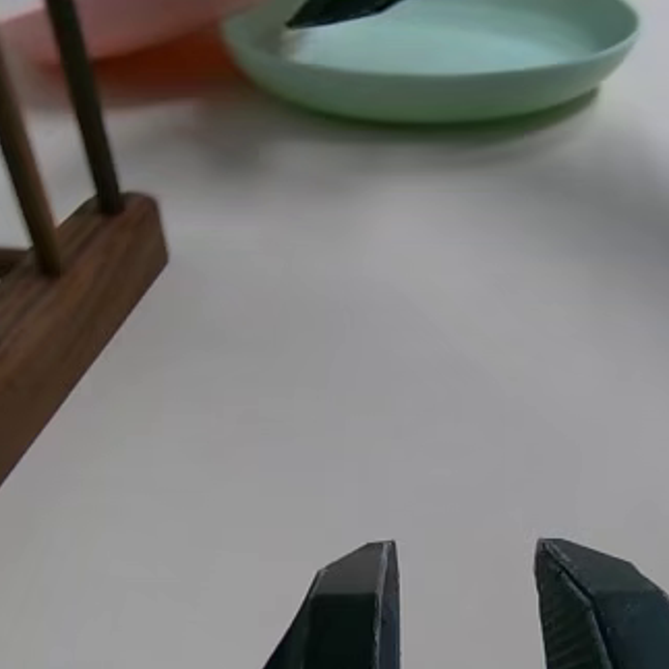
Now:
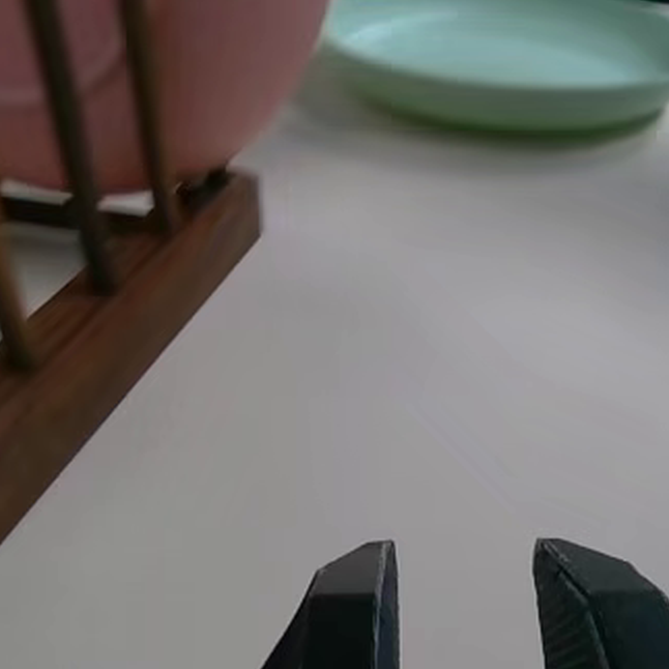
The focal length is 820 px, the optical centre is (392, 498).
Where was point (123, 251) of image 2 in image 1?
[0, 297]
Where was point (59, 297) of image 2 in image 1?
out of view
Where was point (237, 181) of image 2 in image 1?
[133, 207]
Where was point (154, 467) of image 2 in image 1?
[51, 546]
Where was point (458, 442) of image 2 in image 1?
[398, 484]
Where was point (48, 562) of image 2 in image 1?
out of view
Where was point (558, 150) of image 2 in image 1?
[490, 139]
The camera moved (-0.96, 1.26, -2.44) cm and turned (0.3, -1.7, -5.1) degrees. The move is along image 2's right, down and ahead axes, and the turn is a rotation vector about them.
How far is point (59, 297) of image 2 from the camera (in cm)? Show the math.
Match in image 1: out of view, so can't triangulate
Estimated depth ~ 21.1 cm
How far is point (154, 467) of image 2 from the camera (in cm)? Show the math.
Match in image 1: (51, 546)
Lens distortion: small
Without the rotation = (51, 546) rotated by (-0.3, 1.7, 5.1) degrees = (76, 521)
Shift in x = 76 - 154 = -78 px
Pixels from centre = 76 - 392 = -316 px
Depth = (focal length * move right - pixels from centre * move ahead) / shift = (820 * (-0.96) - (-316) * (-2.44)) / (-78) = (-787.2 - 771.04) / (-78) = -1558.24 / (-78) = 20.0 cm
